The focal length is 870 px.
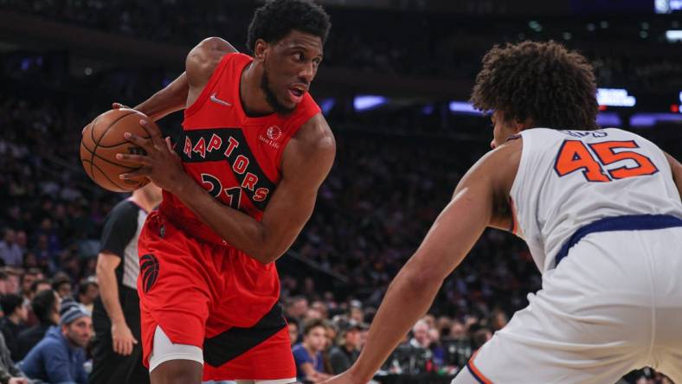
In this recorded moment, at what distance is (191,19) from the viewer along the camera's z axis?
24.3 m

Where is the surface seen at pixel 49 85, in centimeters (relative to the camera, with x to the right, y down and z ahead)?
(-687, -252, 2053)

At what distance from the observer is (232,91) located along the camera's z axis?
147 inches

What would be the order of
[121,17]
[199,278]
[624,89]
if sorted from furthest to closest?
[121,17]
[624,89]
[199,278]

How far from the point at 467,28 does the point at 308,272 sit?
47.1 ft

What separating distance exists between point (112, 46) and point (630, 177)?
20.3 meters

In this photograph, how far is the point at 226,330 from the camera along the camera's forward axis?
3.72 metres

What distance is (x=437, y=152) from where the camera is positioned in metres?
28.0

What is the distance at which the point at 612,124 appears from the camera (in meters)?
27.1

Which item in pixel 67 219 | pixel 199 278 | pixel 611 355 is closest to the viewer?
pixel 611 355

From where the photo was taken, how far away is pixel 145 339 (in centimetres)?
348

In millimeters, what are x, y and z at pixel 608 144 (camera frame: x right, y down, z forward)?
(785, -139, 2561)

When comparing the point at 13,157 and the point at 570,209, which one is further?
the point at 13,157

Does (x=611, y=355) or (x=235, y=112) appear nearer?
(x=611, y=355)

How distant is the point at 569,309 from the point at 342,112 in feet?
80.6

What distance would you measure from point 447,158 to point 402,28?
5085 millimetres

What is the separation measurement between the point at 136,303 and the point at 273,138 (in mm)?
2718

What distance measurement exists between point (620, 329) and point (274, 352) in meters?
1.80

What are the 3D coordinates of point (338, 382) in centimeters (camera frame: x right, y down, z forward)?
(-1, 52, 236)

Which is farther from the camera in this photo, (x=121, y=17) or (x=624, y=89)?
(x=121, y=17)

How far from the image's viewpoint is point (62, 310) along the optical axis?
285 inches

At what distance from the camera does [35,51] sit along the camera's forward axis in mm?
21641

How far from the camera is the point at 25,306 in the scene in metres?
8.63
